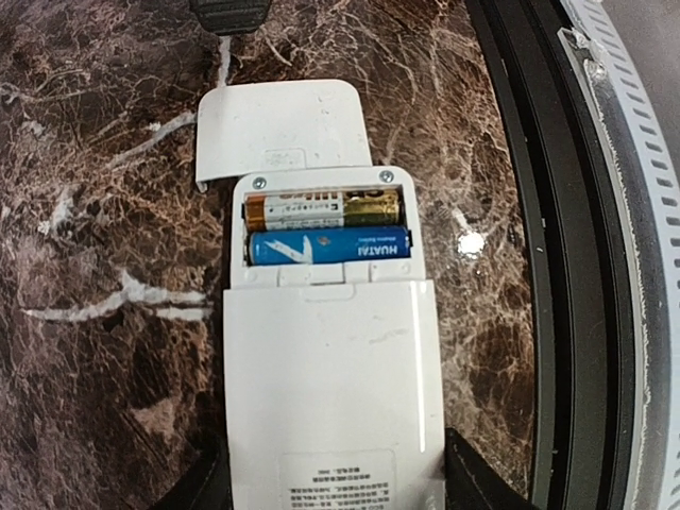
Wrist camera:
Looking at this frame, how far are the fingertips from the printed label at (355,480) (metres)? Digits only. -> 0.015
